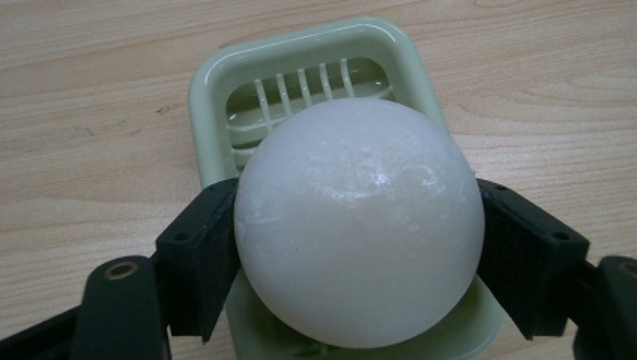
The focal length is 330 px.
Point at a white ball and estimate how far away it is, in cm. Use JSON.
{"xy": [359, 216], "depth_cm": 6.9}
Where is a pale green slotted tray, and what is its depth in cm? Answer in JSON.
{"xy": [350, 57], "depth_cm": 12.8}
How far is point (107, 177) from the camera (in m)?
0.141
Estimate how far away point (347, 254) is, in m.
0.069
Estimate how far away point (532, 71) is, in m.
0.152
